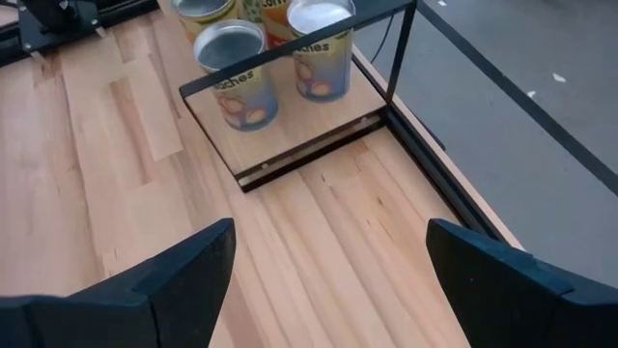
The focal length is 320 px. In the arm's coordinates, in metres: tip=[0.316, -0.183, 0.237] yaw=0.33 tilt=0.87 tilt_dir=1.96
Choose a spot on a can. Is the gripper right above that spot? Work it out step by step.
Can: at (323, 61)
Spot straight below the gripper: (332, 311)
Error right in the image ~ -0.002 m
Error up in the image ~ 0.226 m
Image right, in the arm's axes = (cos(yaw), sin(yaw)) = (cos(0.33), sin(0.33)) = (0.946, 0.324)
Image up, in the arm's axes = (-sin(yaw), cos(yaw)) = (-0.324, 0.946)
Move = error right * image right + error up * image up = -0.002 * (0.946, 0.324) + 0.226 * (-0.324, 0.946) = (-0.075, 0.213) m
Goal = tip + move = (0.316, -0.183) + (-0.075, 0.213) = (0.241, 0.030) m
Length of the move = sqrt((-0.075)**2 + 0.213**2) = 0.226 m
Lined up (within 0.02 m)? 0.226 >= 0.02, so no
